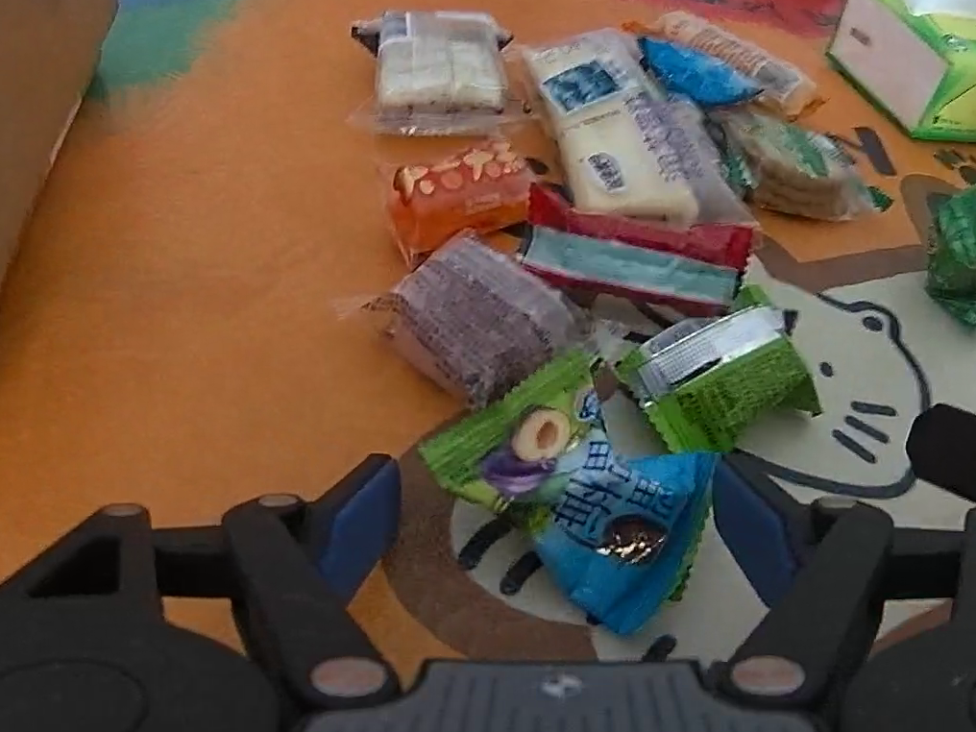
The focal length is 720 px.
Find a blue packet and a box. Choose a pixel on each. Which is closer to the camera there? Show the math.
Blue packet: pixel (692, 73), depth ≈ 29.8 cm
Box: pixel (948, 78), depth ≈ 33.6 cm
Comparison: 29.8 < 33.6
Closer to the camera: blue packet
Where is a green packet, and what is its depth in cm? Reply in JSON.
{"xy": [702, 377], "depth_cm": 18.0}
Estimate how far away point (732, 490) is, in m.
0.130
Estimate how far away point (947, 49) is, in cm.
33.4
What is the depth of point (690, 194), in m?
0.228
